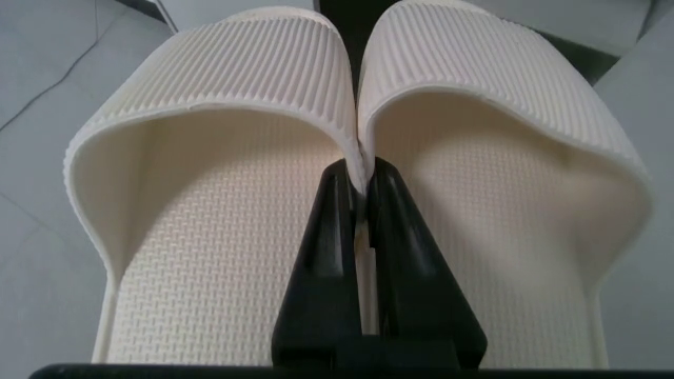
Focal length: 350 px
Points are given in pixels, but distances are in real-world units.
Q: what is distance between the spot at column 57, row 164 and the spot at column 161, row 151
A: ~108.1 cm
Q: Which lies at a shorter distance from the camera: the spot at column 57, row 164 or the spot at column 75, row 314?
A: the spot at column 75, row 314
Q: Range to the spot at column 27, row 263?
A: ~91.8 cm
